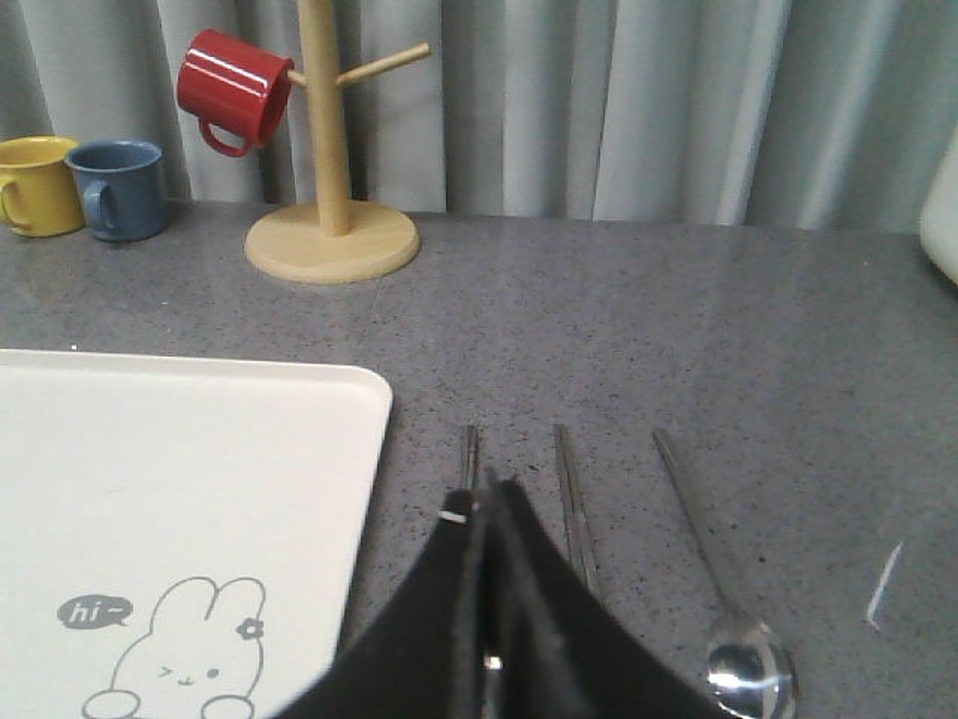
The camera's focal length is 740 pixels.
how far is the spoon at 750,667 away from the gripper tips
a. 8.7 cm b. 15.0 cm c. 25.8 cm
c. 25.8 cm
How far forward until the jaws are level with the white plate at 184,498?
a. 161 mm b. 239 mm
b. 239 mm
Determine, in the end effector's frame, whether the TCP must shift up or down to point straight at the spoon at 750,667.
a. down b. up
a. down
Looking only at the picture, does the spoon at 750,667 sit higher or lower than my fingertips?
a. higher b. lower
b. lower
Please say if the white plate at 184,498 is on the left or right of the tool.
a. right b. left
b. left
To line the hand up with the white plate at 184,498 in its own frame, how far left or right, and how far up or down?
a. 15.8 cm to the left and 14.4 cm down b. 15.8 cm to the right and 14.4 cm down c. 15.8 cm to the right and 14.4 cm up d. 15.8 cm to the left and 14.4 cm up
a. 15.8 cm to the left and 14.4 cm down
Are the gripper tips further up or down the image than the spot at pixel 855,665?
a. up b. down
a. up
